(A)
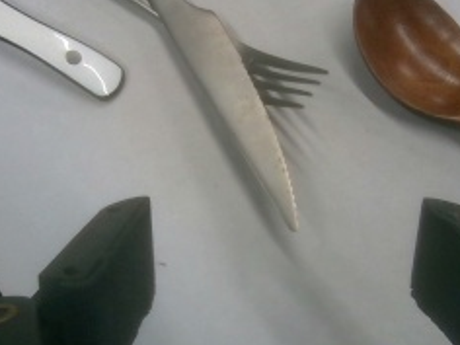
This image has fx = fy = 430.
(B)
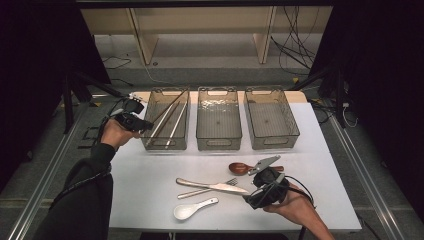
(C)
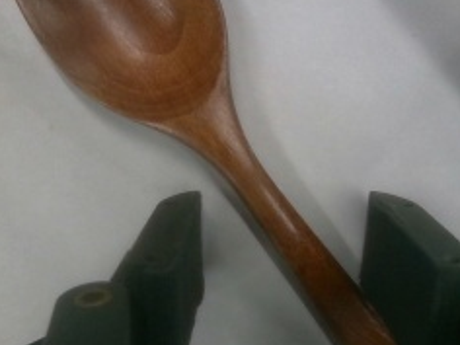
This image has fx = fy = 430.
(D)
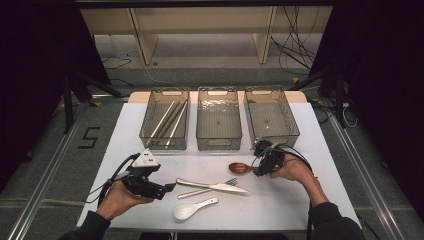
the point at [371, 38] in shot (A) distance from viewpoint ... 16.8 centimetres
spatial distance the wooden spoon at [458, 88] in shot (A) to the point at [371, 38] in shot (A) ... 3.9 centimetres
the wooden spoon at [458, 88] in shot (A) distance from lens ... 16.2 centimetres
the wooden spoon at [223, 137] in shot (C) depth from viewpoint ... 10.0 centimetres
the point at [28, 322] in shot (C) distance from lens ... 11.3 centimetres
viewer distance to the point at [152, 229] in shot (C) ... 7.9 centimetres
